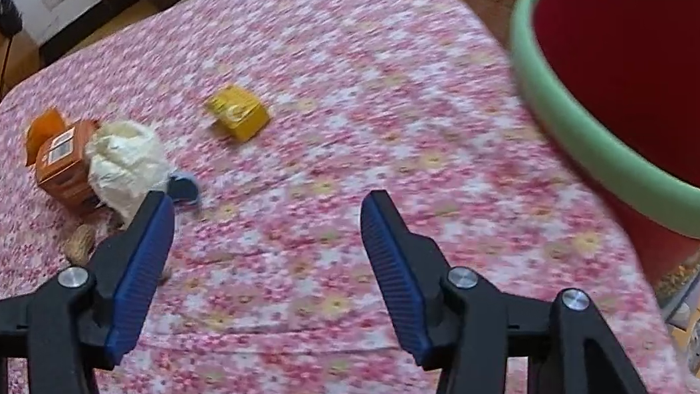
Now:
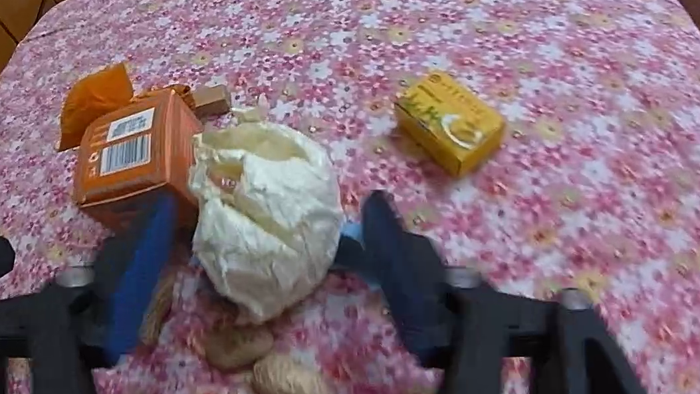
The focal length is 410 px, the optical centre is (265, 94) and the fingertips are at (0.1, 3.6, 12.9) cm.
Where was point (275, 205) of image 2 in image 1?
[123, 154]
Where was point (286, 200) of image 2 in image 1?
[129, 152]
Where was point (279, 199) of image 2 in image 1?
[125, 152]
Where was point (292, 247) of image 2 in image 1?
[134, 174]
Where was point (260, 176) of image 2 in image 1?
[116, 142]
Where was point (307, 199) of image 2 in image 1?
[141, 152]
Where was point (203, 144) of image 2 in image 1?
[95, 137]
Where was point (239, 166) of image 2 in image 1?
[108, 140]
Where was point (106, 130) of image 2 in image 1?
[50, 144]
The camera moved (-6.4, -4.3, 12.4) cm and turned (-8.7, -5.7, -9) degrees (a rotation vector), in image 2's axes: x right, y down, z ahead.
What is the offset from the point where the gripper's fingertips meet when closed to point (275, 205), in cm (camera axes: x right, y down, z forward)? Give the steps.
Match in image 1: (123, 154)
Lens distortion: small
Without the rotation = (123, 154) rotated by (8.7, 5.7, 9) degrees = (165, 72)
Disparity in y = 72 - 205 = -133 px
Pixels from centre = 72 - 94 = -22 px
Depth = (focal length * move down - pixels from centre * move ahead) / disparity = (410 * (-4.3) - (-22) * 12.4) / (-133) = (-1763 - (-272.8)) / (-133) = -1490.2 / (-133) = 11.2 cm
Right of the camera = (x - centre x) * depth / focal length = (275 - 265) * 11.2 / 410 = 0.3 cm
Down from the camera = (y - centre y) * depth / focal length = (205 - 94) * 11.2 / 410 = 3.0 cm
Offset = (right, down, depth) - fingertips = (0.3, 3.0, 11.2) - (0.1, 3.6, 12.9) = (0.2, -0.6, -1.7) cm
Between the fingers? yes
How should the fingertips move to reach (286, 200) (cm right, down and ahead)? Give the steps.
Match in image 1: (129, 152)
Lens distortion: small
Without the rotation = (129, 152) rotated by (8.7, 5.7, 9) degrees = (171, 71)
Disparity in y = 71 - 200 = -129 px
Pixels from centre = 71 - 94 = -23 px
Depth = (focal length * move down - pixels from centre * move ahead) / disparity = (410 * (-4.3) - (-23) * 12.4) / (-129) = (-1763 - (-285.2)) / (-129) = -1477.8 / (-129) = 11.5 cm
Right of the camera = (x - centre x) * depth / focal length = (286 - 265) * 11.5 / 410 = 0.6 cm
Down from the camera = (y - centre y) * depth / focal length = (200 - 94) * 11.5 / 410 = 3.0 cm
Offset = (right, down, depth) - fingertips = (0.6, 3.0, 11.5) - (0.1, 3.6, 12.9) = (0.5, -0.6, -1.4) cm
Between the fingers? yes
